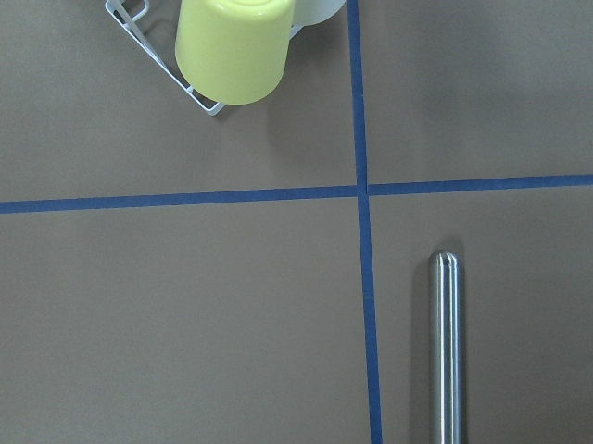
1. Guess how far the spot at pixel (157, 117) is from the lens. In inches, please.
I'd say 14.9 inches.
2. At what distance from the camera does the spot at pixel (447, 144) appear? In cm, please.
Around 37.8 centimeters.
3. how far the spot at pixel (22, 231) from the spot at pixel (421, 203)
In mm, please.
Around 348 millimeters, point to point.
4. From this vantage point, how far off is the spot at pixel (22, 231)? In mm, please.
Roughly 374 millimeters.
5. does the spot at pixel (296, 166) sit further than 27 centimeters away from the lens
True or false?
True
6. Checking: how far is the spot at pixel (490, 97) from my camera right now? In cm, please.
Somewhere near 38.0 centimeters.
